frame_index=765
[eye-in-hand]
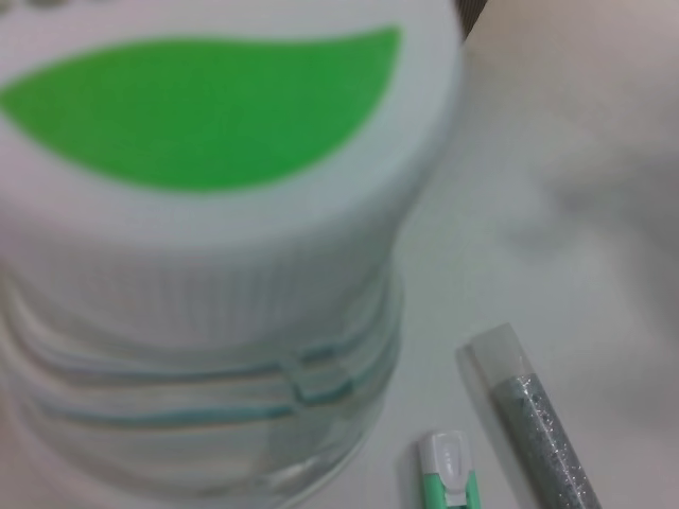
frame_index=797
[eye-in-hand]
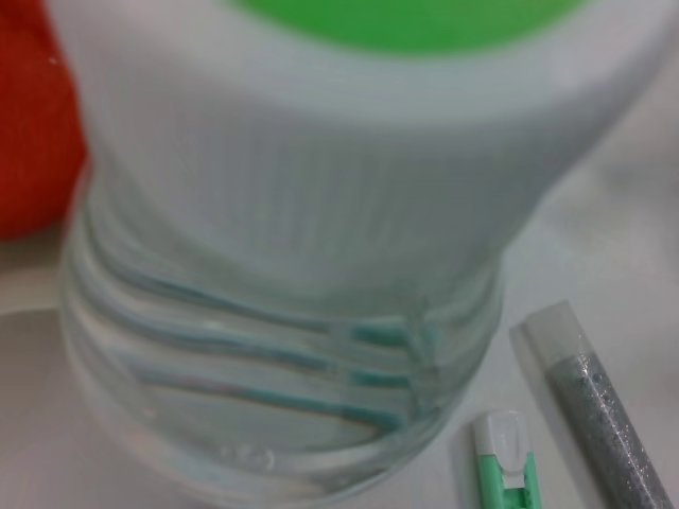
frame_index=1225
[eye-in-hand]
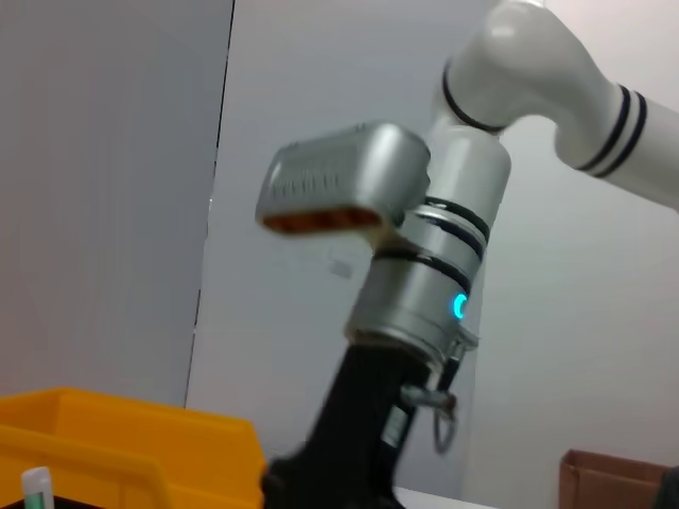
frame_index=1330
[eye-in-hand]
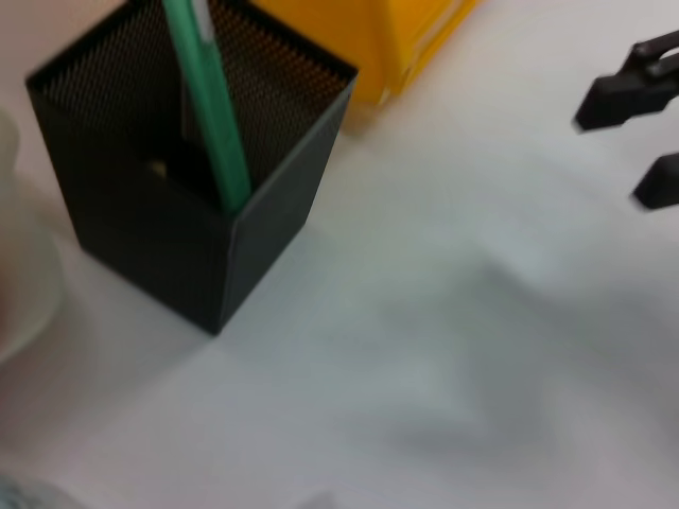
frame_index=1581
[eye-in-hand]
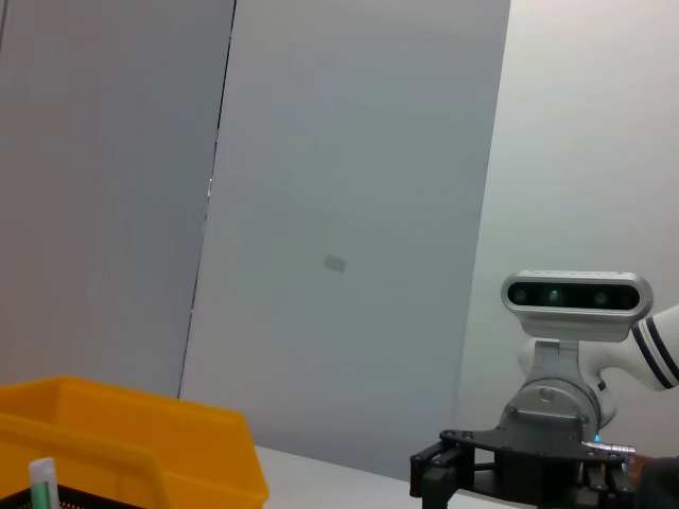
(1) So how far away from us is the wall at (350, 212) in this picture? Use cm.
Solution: 93.8
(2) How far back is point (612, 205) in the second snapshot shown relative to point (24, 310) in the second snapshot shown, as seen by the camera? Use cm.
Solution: 4.0
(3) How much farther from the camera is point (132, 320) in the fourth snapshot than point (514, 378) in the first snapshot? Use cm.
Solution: 4.7
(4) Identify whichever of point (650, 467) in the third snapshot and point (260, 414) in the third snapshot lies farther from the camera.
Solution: point (650, 467) in the third snapshot
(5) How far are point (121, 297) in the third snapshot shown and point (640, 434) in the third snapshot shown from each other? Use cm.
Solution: 223.0
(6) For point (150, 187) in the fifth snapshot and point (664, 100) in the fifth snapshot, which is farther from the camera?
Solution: point (664, 100) in the fifth snapshot
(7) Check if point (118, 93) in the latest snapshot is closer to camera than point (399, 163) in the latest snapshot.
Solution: Yes
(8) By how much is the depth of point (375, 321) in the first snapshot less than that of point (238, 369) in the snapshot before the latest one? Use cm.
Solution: 5.0
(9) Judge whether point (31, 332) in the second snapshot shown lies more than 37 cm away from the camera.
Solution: No
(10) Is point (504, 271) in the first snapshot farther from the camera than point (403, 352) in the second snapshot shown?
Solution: Yes
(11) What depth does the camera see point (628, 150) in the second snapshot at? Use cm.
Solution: 24.0
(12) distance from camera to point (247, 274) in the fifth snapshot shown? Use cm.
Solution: 94.2
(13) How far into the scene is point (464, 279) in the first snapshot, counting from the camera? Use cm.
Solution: 23.0
